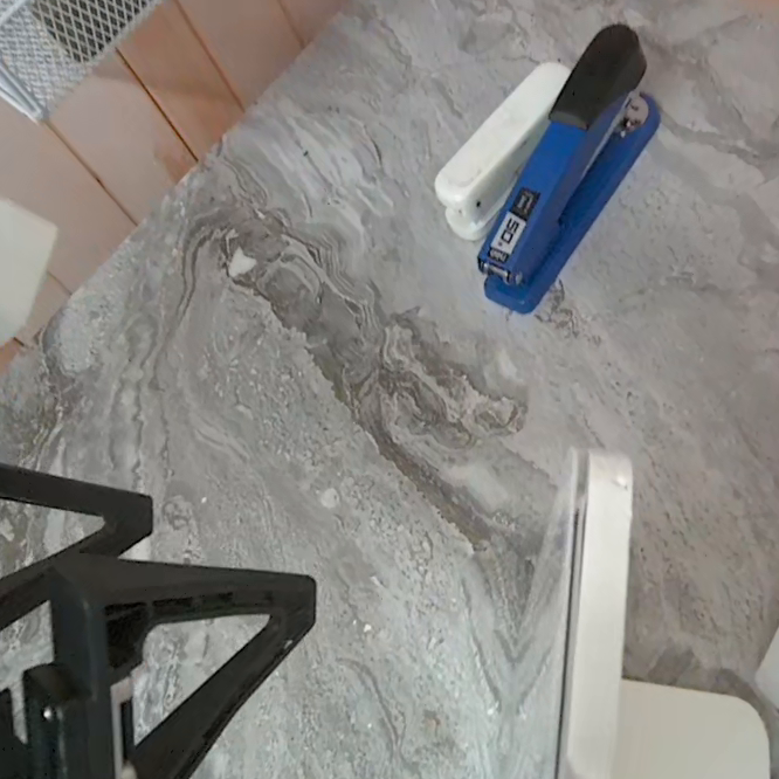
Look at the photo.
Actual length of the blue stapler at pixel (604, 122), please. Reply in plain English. close to 15.2 cm
